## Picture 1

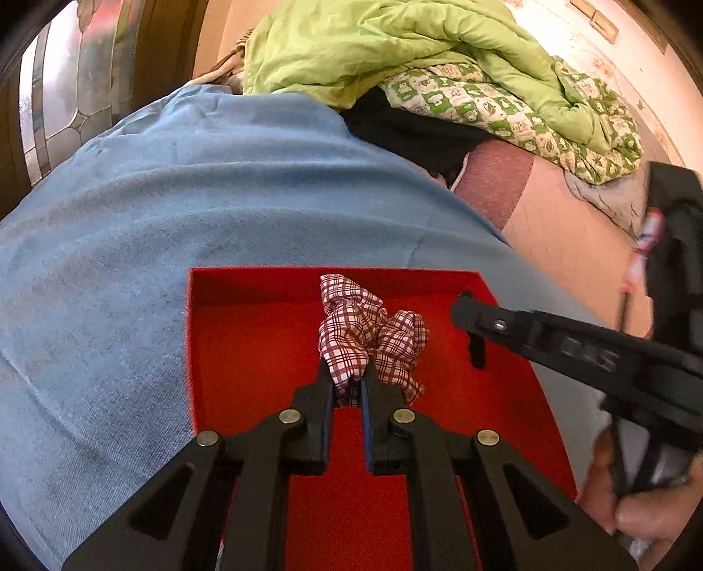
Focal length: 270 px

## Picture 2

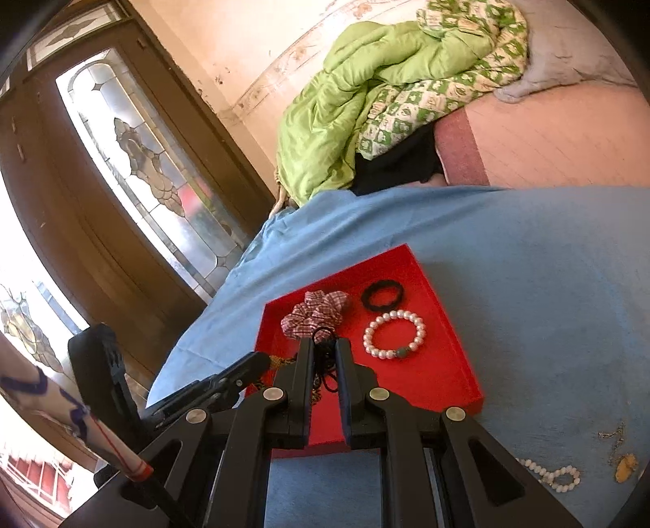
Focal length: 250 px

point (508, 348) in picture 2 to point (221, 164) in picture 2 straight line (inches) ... 47
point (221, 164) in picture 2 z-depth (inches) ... 39
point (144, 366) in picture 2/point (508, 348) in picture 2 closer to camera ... point (508, 348) in picture 2
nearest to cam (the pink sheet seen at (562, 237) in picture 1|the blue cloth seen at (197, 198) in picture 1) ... blue cloth
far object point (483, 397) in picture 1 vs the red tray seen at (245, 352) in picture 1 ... point (483, 397) in picture 1
